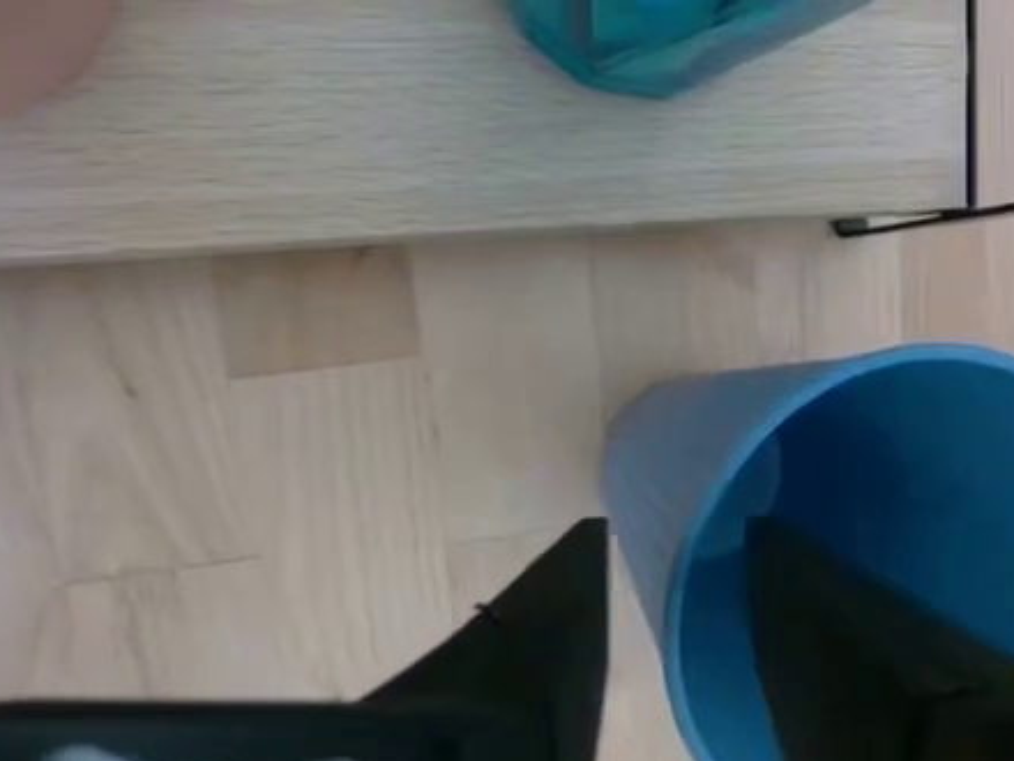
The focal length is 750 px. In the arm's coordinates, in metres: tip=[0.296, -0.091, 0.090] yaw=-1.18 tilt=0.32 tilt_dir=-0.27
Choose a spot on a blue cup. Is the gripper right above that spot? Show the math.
Blue cup: pixel (902, 566)
Where the gripper would land: (673, 546)
Offset right in the picture ≈ 0.066 m
Offset up in the picture ≈ -0.019 m
Picture right, in the arm's axes = (cos(yaw), sin(yaw)) = (cos(-1.18), sin(-1.18)) = (0.381, -0.925)
Picture up, in the arm's axes = (-sin(yaw), cos(yaw)) = (0.925, 0.381)
Move = offset right × picture right + offset up × picture up = 0.066 × (0.381, -0.925) + (-0.019) × (0.925, 0.381) = (0.008, -0.068) m
New position = tip + move = (0.296, -0.091) + (0.008, -0.068) = (0.304, -0.159) m
Length of the move = √(0.008² + (-0.068)²) = 0.068 m
Lined up (within 0.02 m)? 0.068 ≥ 0.02, so no
